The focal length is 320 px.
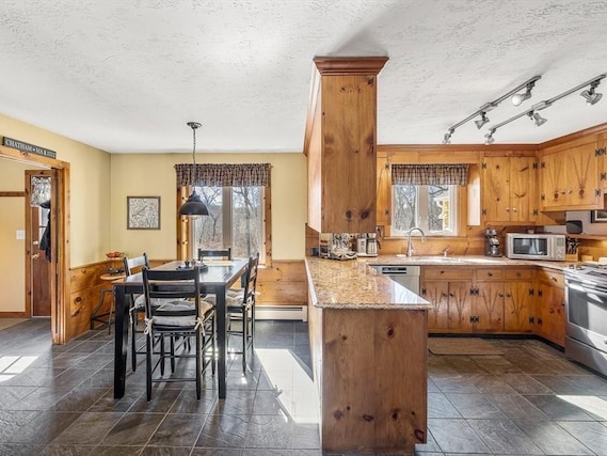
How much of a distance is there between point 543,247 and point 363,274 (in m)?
2.63

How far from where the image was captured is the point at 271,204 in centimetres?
458

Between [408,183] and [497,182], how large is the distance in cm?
110

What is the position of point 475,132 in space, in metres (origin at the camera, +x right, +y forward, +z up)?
(1.95, 3.77, 1.08)

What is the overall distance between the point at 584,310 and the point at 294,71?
3370mm

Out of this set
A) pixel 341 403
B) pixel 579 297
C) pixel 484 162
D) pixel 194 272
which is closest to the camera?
pixel 341 403

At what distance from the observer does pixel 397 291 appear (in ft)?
7.23

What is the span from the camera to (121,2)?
144cm

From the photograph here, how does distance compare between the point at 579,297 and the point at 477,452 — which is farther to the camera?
the point at 579,297

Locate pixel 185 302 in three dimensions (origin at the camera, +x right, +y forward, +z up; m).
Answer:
(-1.08, 2.92, -0.68)

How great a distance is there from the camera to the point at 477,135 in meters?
3.87

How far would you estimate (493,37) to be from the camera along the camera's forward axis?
1819 millimetres

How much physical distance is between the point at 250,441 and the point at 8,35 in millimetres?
2691

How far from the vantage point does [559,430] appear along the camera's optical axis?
7.20 ft

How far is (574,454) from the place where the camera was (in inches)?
78.0

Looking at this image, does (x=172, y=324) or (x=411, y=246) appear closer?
(x=172, y=324)

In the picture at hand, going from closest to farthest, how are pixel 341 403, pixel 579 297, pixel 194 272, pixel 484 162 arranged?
pixel 341 403 < pixel 194 272 < pixel 579 297 < pixel 484 162

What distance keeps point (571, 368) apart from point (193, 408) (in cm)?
337

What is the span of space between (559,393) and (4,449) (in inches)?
154

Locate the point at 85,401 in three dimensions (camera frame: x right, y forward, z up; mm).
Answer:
(-1657, 2403, -1313)

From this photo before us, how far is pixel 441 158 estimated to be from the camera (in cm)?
432

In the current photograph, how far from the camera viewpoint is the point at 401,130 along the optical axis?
3.62 metres

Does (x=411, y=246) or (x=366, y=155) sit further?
(x=411, y=246)
